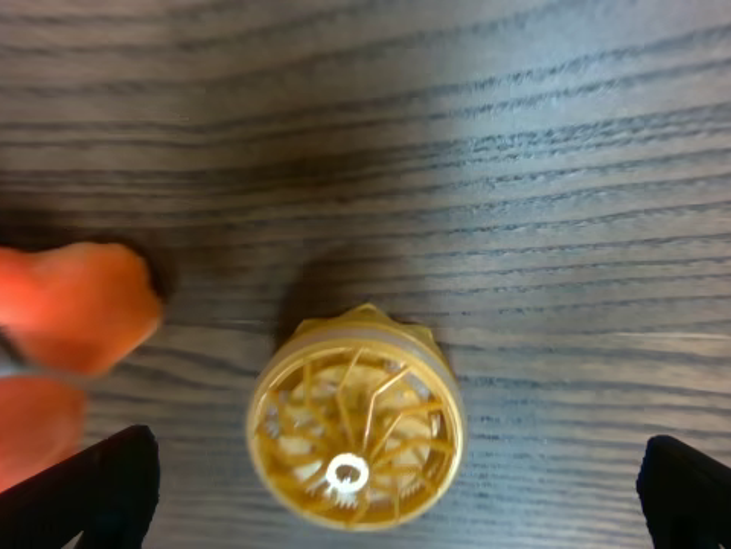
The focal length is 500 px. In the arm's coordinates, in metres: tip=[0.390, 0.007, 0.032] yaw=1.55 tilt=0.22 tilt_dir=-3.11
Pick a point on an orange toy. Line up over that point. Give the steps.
Orange toy: pixel (67, 298)
Spot straight below the gripper: (399, 413)
Offset right in the image ~ -0.072 m
Offset up in the image ~ 0.026 m
Image right, in the arm's axes = (cos(yaw), sin(yaw)) = (cos(1.55), sin(1.55)) = (0.021, 1.000)
Image up, in the arm's axes = (-sin(yaw), cos(yaw)) = (-1.000, 0.021)
Move = offset right * image right + offset up * image up = -0.072 * (0.021, 1.000) + 0.026 * (-1.000, 0.021) = (-0.028, -0.071) m
New position = tip + move = (0.390, 0.007) + (-0.028, -0.071) = (0.362, -0.064) m
Length of the move = sqrt((-0.028)**2 + (-0.071)**2) = 0.076 m
Lined up before the move (within 0.02 m)? 0.076 >= 0.02, so no
